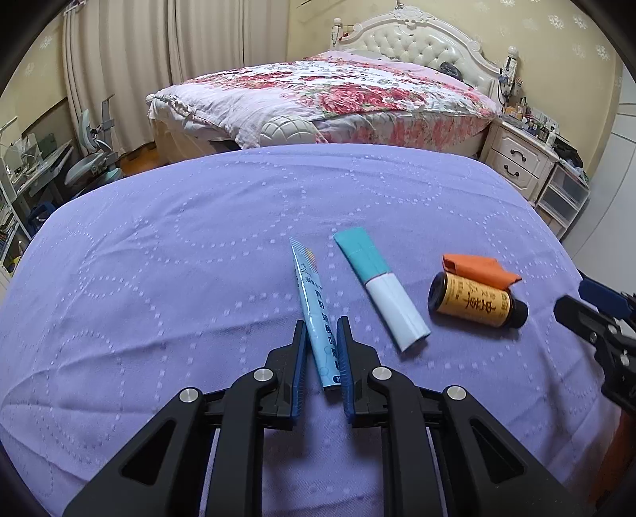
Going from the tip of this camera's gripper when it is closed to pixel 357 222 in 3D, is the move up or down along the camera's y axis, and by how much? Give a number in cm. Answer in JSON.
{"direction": "up", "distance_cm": 6.9}

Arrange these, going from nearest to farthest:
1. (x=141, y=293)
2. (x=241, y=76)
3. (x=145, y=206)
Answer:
(x=141, y=293)
(x=145, y=206)
(x=241, y=76)

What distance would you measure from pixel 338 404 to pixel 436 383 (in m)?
0.052

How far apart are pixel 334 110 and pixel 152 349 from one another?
0.495 m

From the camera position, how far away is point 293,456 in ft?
0.277

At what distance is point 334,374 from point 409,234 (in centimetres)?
12.0

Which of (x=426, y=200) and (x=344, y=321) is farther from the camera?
(x=426, y=200)

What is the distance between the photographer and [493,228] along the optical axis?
0.188 meters

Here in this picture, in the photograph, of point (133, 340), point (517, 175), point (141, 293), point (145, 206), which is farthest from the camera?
point (517, 175)

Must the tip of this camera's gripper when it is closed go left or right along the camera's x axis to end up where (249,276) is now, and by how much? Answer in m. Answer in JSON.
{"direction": "left", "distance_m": 0.044}

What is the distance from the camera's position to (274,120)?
317 millimetres

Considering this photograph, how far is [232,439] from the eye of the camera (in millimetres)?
49

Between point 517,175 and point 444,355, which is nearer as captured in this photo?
point 444,355

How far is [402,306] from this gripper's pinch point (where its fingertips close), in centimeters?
4.6

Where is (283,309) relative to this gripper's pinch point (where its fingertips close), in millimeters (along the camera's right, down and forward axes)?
(-21, -11, 3)

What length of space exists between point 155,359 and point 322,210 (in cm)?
15.9

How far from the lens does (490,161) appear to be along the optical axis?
1264 mm

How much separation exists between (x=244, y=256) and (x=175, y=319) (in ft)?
0.203

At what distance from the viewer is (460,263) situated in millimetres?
138

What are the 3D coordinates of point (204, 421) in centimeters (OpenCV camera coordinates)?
(-3.8, 5.0, 6.1)

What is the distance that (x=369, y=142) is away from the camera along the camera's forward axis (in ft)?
1.660

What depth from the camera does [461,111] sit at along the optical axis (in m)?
0.759

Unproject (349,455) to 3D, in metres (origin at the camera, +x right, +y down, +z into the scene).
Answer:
(0.013, 0.085, 0.086)

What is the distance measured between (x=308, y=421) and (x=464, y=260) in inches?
5.30

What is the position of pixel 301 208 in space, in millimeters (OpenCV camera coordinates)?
(-16, -47, 191)

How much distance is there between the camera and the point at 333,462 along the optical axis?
0.083m

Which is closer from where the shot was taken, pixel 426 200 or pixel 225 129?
pixel 426 200
